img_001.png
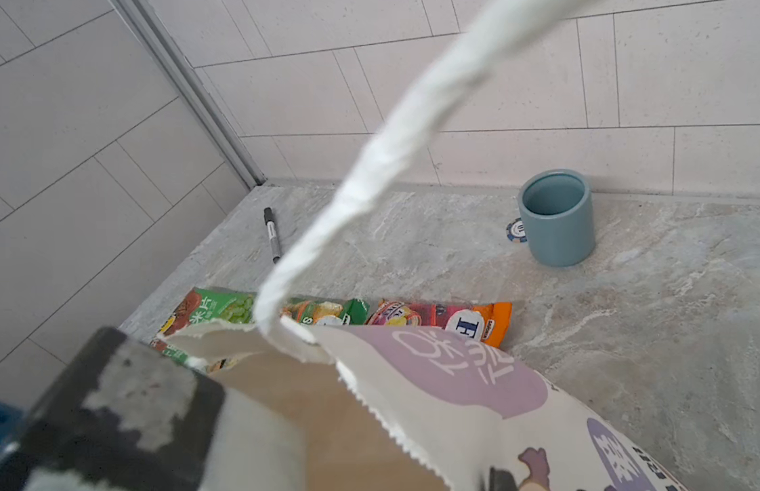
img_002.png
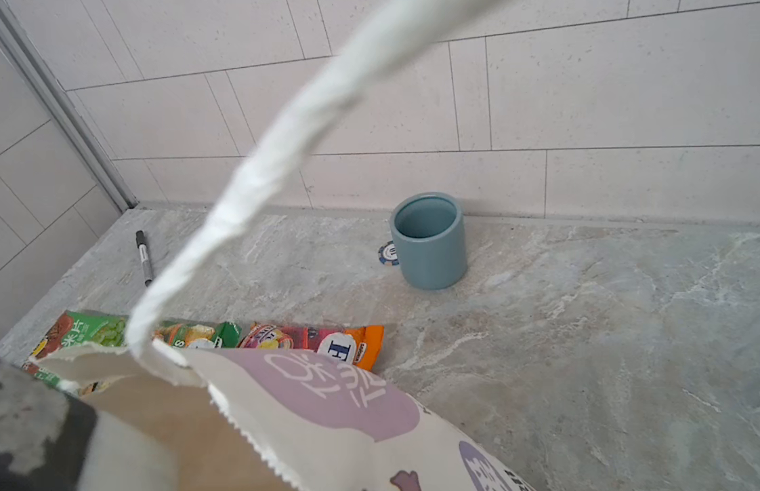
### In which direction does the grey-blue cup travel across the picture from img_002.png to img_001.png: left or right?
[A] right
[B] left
[A]

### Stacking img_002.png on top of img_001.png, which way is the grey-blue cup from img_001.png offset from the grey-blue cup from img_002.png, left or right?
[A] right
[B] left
[A]

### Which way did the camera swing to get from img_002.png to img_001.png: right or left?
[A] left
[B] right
[A]

